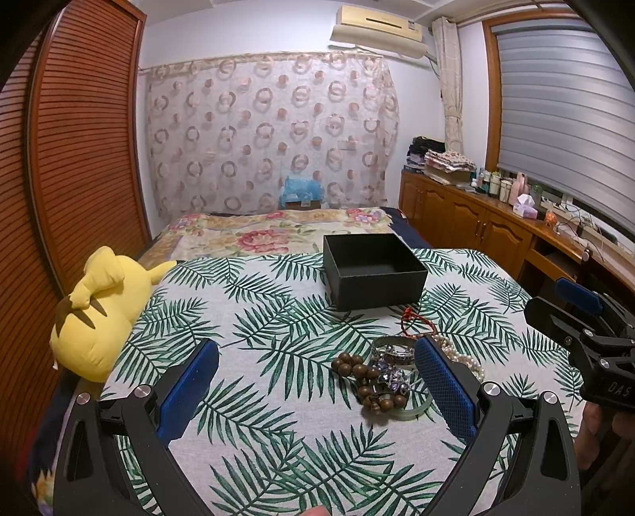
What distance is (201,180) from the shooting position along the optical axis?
190.5 centimetres

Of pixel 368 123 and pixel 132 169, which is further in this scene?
pixel 368 123

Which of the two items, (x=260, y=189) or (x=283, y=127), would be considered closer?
(x=283, y=127)

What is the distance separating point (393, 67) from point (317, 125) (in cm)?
98.0

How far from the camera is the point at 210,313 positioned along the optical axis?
31.8cm

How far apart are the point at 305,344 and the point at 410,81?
2522 millimetres

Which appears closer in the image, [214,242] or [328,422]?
[328,422]

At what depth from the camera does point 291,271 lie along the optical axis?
0.41 meters

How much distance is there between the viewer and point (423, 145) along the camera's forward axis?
1837 mm

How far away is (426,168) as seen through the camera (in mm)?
1804

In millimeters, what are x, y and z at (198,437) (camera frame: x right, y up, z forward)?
(-110, -155, 167)

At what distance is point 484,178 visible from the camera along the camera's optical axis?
1486 mm

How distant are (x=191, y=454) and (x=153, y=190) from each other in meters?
2.40

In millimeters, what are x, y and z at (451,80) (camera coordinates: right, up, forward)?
(1200, 1691, 1431)

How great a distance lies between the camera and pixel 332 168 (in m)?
2.08

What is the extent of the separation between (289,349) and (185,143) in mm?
2176

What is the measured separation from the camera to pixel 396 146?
2.04 meters
